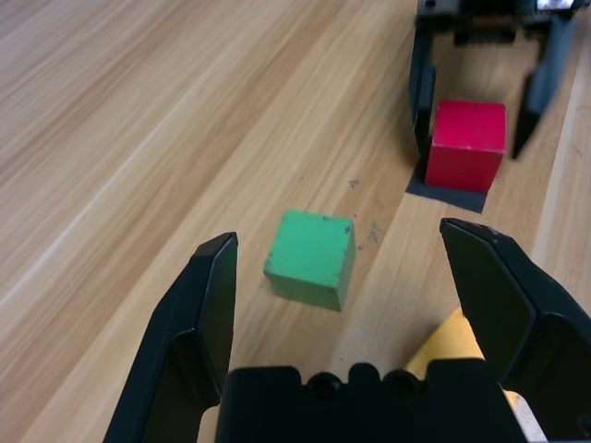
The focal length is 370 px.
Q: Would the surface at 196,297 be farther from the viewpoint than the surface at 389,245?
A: Nope
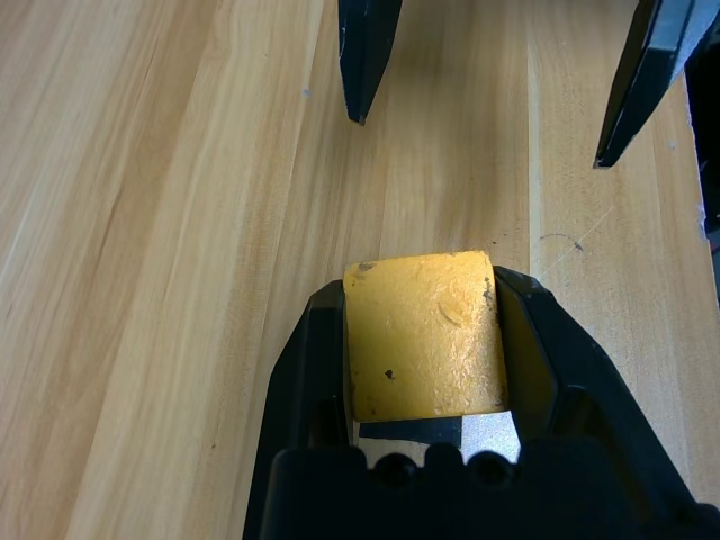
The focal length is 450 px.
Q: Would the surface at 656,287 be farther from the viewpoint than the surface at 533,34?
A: Nope
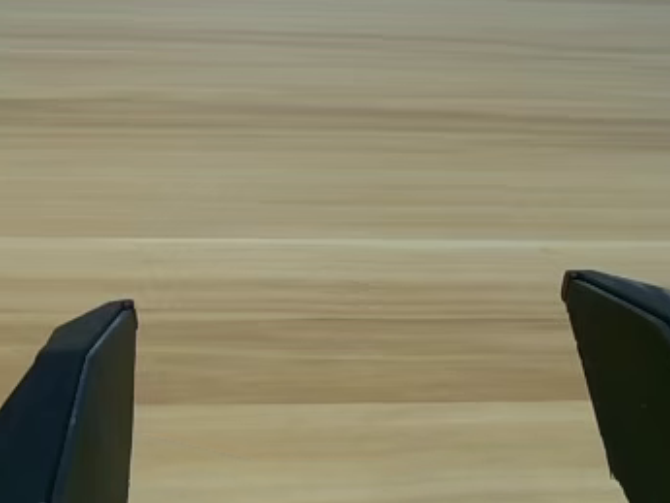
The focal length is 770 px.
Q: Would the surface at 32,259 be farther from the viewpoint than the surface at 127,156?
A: Nope
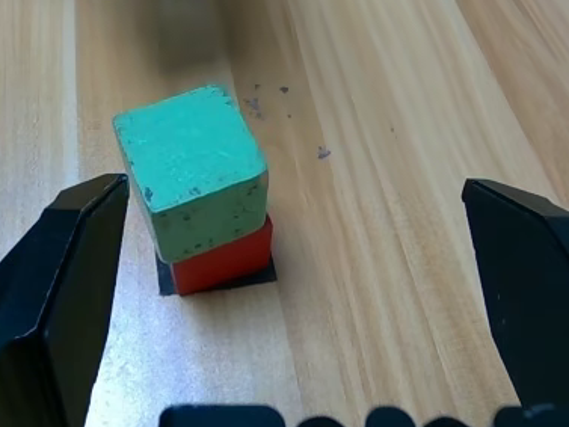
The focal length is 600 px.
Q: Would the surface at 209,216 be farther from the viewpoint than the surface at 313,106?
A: Nope
